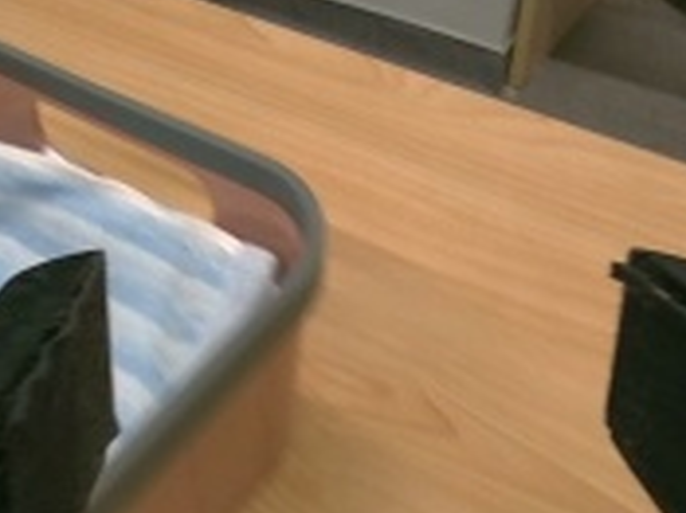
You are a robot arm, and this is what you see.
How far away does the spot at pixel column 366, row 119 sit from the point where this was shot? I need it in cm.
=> ~41.1 cm
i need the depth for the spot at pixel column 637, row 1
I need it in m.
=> ~1.746 m
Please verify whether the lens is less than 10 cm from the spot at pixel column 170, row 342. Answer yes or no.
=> no
